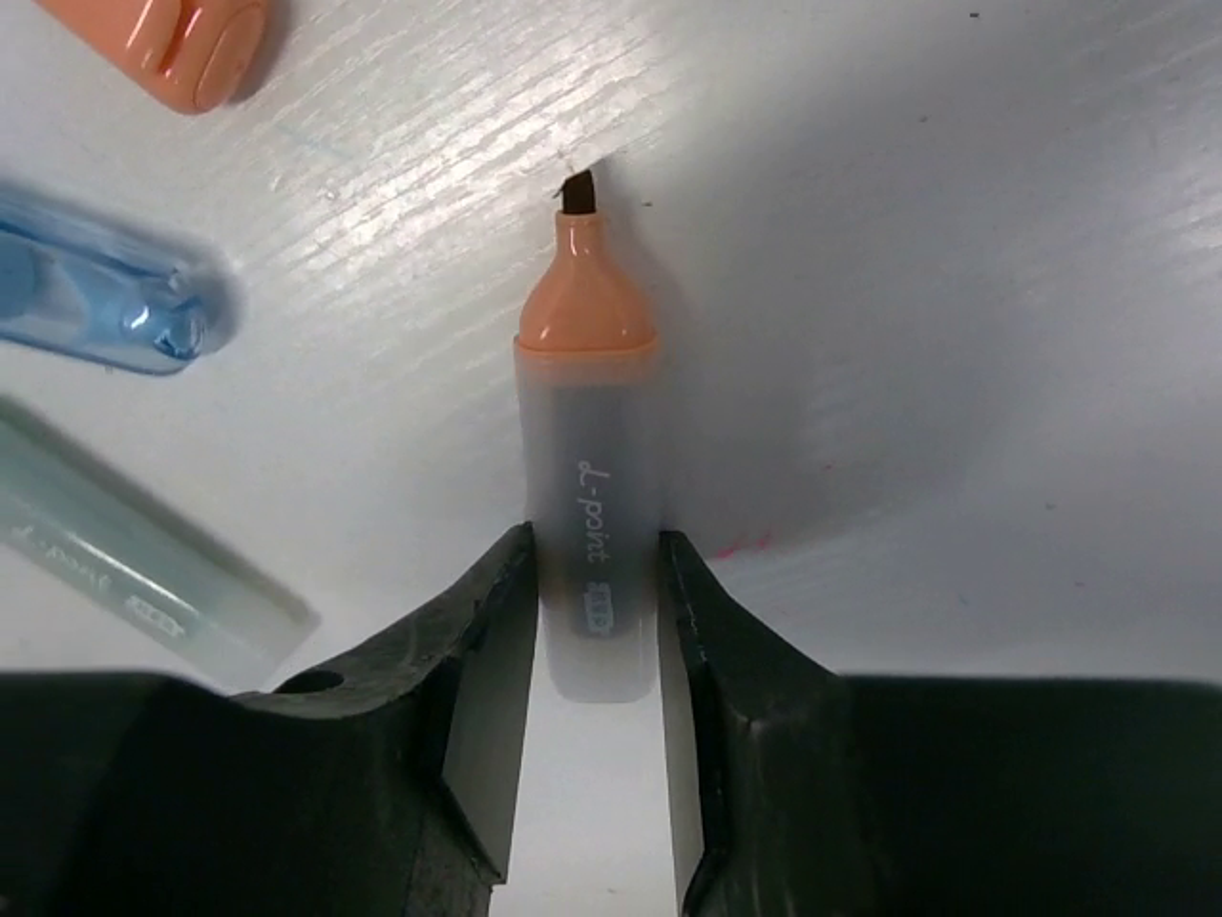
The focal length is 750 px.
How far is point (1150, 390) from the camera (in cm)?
12.3
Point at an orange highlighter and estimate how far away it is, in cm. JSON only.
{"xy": [587, 335], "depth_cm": 11.4}
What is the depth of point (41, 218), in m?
0.13
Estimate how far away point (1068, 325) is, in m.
0.12
